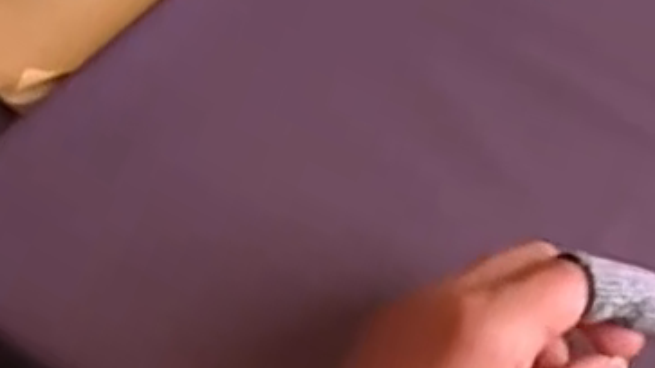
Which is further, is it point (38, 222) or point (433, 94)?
point (433, 94)

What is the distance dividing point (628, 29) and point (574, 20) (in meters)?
0.025

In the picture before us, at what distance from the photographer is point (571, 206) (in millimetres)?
454

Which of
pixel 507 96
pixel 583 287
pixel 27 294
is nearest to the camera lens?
pixel 583 287

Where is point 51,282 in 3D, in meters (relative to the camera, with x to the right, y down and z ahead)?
(-0.104, 0.037, 0.405)

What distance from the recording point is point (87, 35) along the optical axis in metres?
0.536

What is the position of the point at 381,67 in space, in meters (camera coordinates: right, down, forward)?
(0.025, -0.054, 0.500)

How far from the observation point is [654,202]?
0.442 metres

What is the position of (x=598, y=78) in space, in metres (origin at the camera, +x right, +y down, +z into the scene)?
(0.122, -0.048, 0.495)

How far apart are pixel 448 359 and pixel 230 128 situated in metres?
0.187

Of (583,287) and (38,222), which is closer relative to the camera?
(583,287)

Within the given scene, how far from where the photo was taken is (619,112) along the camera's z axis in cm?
48.2

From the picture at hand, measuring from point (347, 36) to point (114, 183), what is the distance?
0.138 metres

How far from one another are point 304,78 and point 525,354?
0.208m

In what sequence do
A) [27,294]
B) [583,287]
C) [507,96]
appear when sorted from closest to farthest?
[583,287] → [27,294] → [507,96]

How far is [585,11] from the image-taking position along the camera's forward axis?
514mm

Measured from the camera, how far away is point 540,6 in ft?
1.699

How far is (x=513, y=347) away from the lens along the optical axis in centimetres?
31.6

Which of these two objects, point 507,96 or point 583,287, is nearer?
point 583,287

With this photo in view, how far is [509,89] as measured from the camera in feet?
1.625

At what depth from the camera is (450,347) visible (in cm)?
31.2

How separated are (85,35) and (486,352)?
0.999 feet

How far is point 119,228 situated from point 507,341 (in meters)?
0.175
